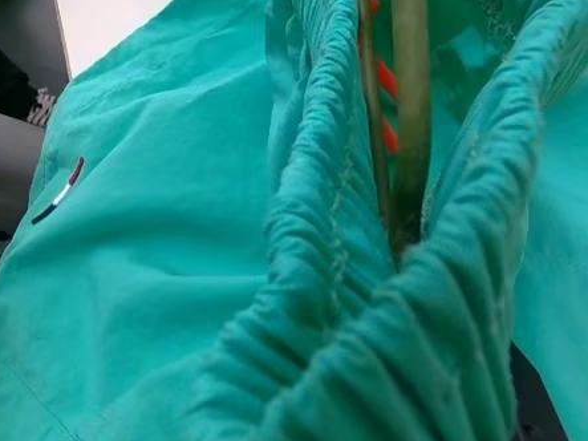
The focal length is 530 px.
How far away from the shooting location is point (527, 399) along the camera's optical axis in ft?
0.228

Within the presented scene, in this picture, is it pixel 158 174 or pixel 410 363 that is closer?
pixel 410 363

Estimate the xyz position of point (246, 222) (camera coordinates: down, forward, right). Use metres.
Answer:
(0.000, 0.166, -0.015)

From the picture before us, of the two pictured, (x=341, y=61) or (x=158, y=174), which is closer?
(x=341, y=61)

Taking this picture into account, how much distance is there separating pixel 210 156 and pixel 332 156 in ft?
0.378

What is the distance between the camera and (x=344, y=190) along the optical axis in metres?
0.069

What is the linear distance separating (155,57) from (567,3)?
185 mm

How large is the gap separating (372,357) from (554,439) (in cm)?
2.8

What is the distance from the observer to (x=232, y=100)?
187 millimetres

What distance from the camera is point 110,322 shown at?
14.9 centimetres

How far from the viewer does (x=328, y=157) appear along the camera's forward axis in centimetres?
6.7

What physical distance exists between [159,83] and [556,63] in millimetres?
187

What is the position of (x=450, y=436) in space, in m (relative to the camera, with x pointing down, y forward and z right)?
(0.025, 0.061, 0.018)

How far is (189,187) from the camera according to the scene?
0.173 meters

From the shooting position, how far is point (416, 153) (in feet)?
0.260

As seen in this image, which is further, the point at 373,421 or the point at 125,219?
the point at 125,219

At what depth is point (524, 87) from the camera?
6.2 centimetres
